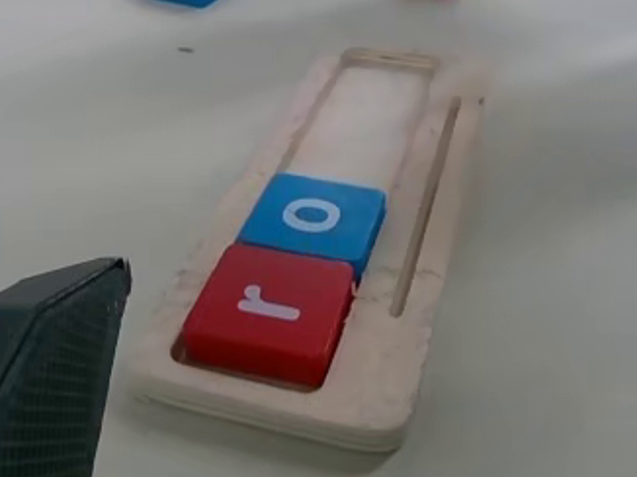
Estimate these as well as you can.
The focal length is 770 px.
Input: What's the actual width across the red block @ [268, 311] (cm)? A rough figure will do.
Output: 3
